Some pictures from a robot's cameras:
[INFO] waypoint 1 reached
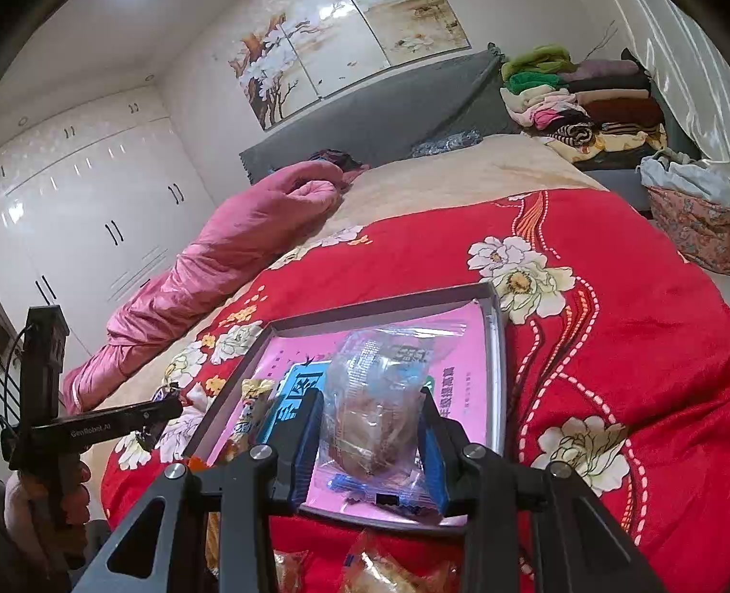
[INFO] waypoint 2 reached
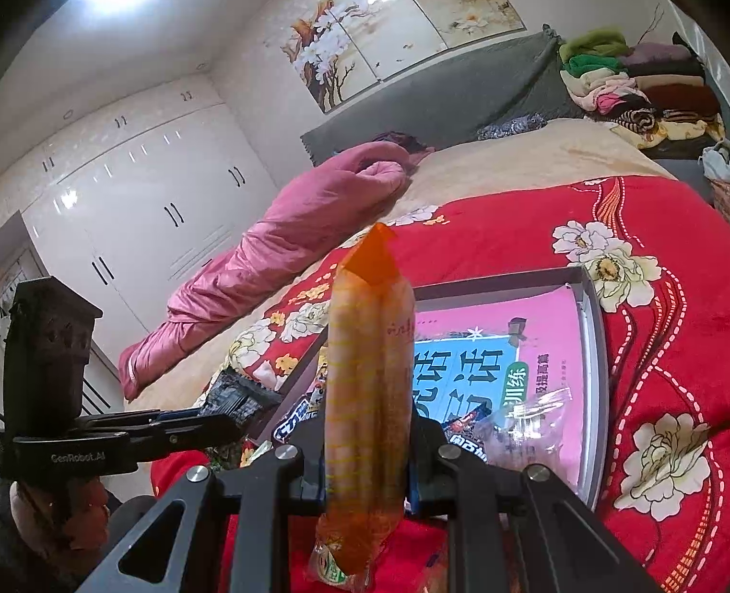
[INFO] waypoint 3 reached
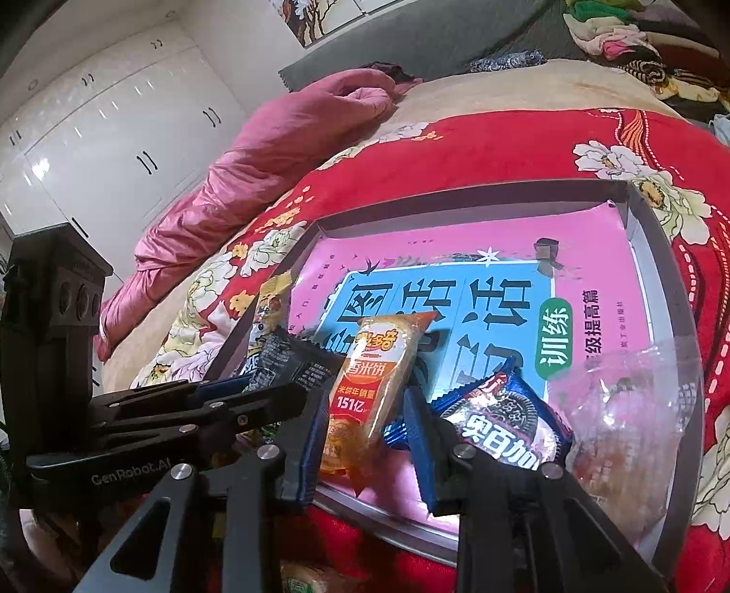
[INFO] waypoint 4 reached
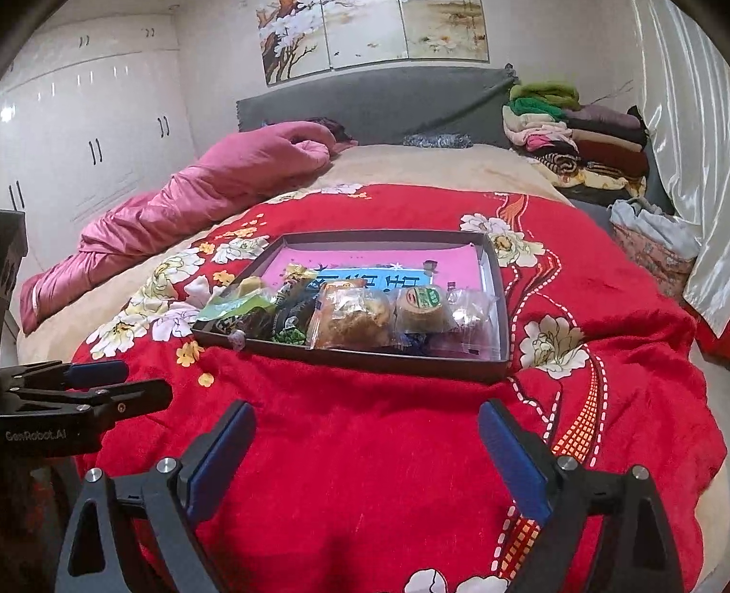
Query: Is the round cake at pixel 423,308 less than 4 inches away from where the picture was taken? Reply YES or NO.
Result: NO.
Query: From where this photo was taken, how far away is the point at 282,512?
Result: 5.8 inches.
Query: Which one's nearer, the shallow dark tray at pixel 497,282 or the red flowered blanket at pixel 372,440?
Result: The red flowered blanket.
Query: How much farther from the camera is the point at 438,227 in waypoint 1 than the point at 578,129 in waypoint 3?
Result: 9.6 inches.
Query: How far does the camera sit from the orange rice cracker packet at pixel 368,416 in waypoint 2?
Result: 2.7 inches.
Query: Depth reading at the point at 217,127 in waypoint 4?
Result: 88.0 inches.
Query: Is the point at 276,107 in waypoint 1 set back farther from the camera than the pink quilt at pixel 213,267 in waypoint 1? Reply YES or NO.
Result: YES.
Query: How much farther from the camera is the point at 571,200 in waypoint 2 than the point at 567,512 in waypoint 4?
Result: 13.4 inches.
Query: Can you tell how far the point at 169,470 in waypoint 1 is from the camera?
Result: 2.2 inches.
